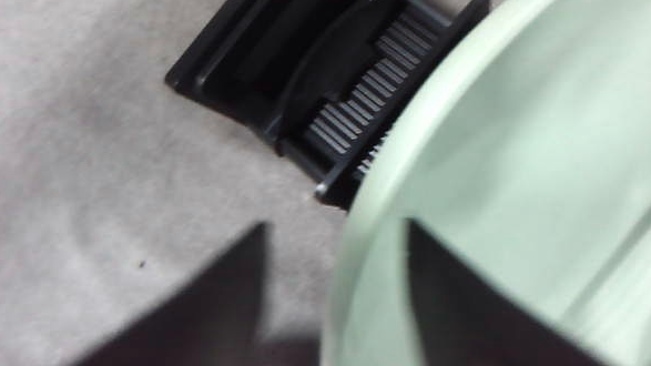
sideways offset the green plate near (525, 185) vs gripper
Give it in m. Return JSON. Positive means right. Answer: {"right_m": 0.059}
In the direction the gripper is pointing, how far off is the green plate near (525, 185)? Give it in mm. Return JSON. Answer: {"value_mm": 34}
